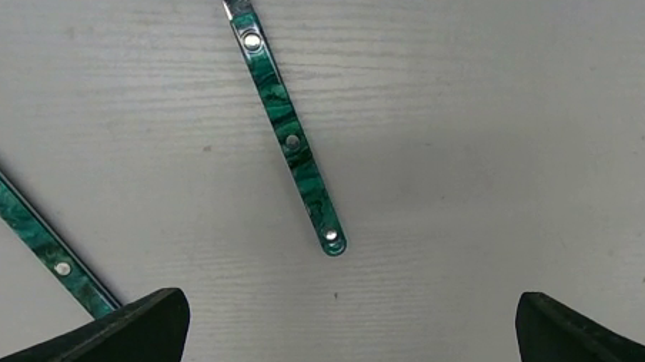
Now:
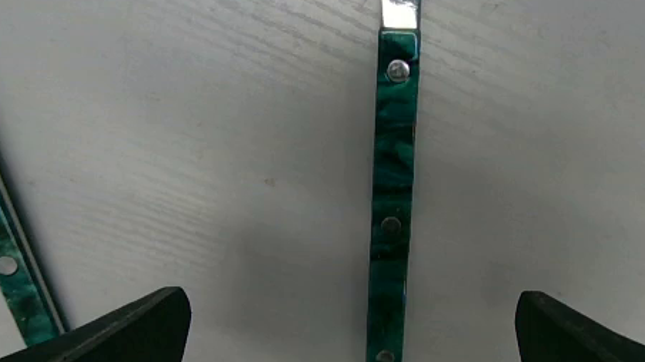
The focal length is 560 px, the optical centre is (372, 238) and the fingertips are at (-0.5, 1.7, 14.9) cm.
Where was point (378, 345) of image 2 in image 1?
[322, 225]
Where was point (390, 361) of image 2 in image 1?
[334, 237]
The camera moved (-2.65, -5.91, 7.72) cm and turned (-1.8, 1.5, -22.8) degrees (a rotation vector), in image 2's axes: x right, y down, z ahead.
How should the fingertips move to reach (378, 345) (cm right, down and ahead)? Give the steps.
Match in image 1: (322, 225)
Lens distortion: small
With the camera's turn undone = (322, 225) rotated by (1.8, -1.5, 22.8) degrees = (320, 186)
Disparity in y = 186 - 345 = -159 px
Pixels from centre = 186 - 238 = -52 px
Depth = (focal length · move down - pixels from centre · move ahead) / disparity = (560 · (-5.91) - (-52) · 7.72) / (-159) = (-3309.6 - (-401.44)) / (-159) = -2908.16 / (-159) = 18.3 cm
Right of the camera = (x - centre x) · depth / focal length = (378 - 372) · 18.3 / 560 = 0.2 cm
Down from the camera = (y - centre y) · depth / focal length = (345 - 238) · 18.3 / 560 = 3.5 cm
Offset = (right, down, depth) - fingertips = (0.2, 3.5, 18.3) - (-0.5, 1.7, 14.9) = (0.7, 1.8, 3.4) cm
Between the fingers? no
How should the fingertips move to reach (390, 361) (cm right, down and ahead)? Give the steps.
Match in image 1: (334, 237)
Lens distortion: small
With the camera's turn undone = (334, 237) rotated by (1.8, -1.5, 22.8) degrees = (326, 202)
Disparity in y = 202 - 361 = -159 px
Pixels from centre = 202 - 238 = -36 px
Depth = (focal length · move down - pixels from centre · move ahead) / disparity = (560 · (-5.91) - (-36) · 7.72) / (-159) = (-3309.6 - (-277.92)) / (-159) = -3031.68 / (-159) = 19.1 cm
Right of the camera = (x - centre x) · depth / focal length = (390 - 372) · 19.1 / 560 = 0.6 cm
Down from the camera = (y - centre y) · depth / focal length = (361 - 238) · 19.1 / 560 = 4.2 cm
Offset = (right, down, depth) - fingertips = (0.6, 4.2, 19.1) - (-0.5, 1.7, 14.9) = (1.1, 2.5, 4.2) cm
Between the fingers? no
